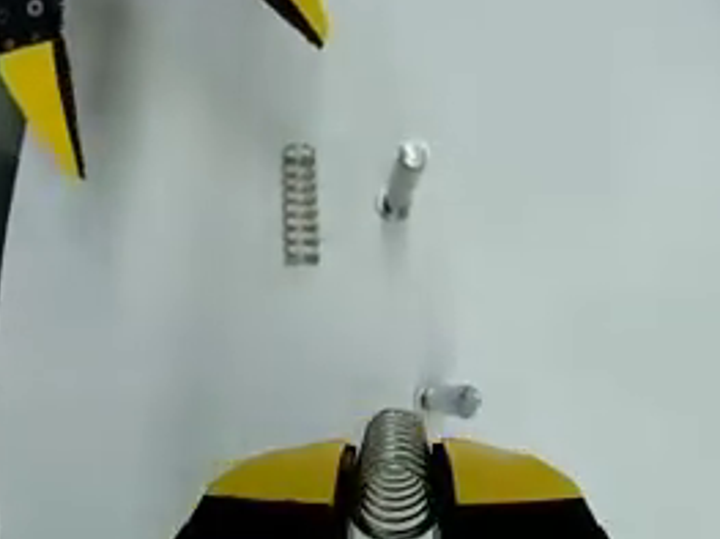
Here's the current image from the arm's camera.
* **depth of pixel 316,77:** 27 cm
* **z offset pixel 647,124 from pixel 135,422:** 5 cm
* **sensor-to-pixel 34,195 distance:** 25 cm
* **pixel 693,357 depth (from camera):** 25 cm
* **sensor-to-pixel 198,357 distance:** 24 cm
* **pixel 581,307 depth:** 25 cm
